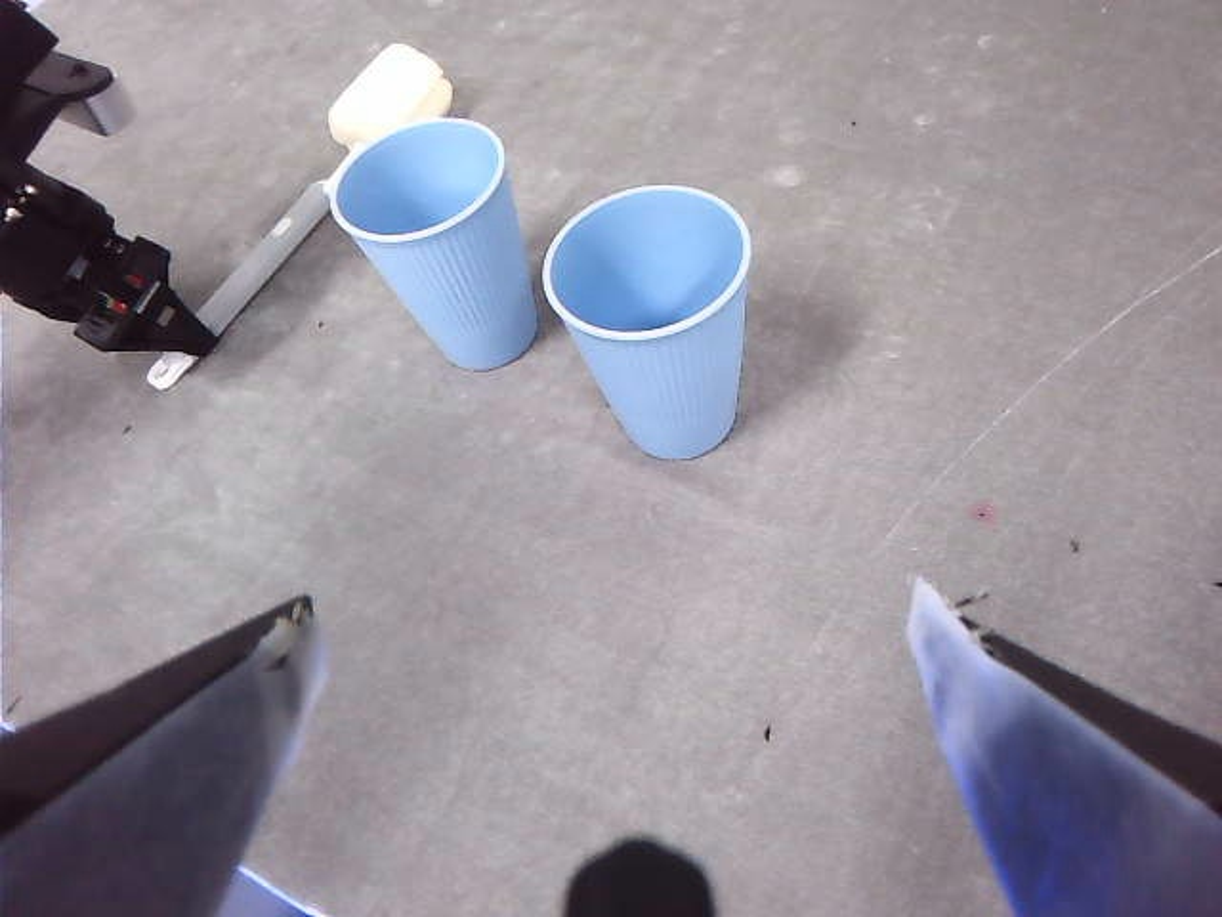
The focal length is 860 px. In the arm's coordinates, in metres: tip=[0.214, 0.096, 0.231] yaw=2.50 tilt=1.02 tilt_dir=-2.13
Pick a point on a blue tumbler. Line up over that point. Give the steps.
Blue tumbler: pixel (422, 195)
Going straight down, the gripper lands at: (706, 895)
Offset right in the picture ~ -0.121 m
Offset up in the picture ~ 0.302 m
Picture right, in the arm's axes = (cos(yaw), sin(yaw)) = (cos(2.50), sin(2.50)) = (-0.801, 0.598)
Picture up, in the arm's axes = (-sin(yaw), cos(yaw)) = (-0.598, -0.801)
Move = offset right * picture right + offset up * picture up = -0.121 * (-0.801, 0.598) + 0.302 * (-0.598, -0.801) = (-0.084, -0.314) m
Target = tip + move = (0.214, 0.096) + (-0.084, -0.314) = (0.130, -0.218) m
Length of the move = sqrt((-0.084)**2 + (-0.314)**2) = 0.325 m
Lined up already (within 0.02 m)? 0.325 >= 0.02, so no
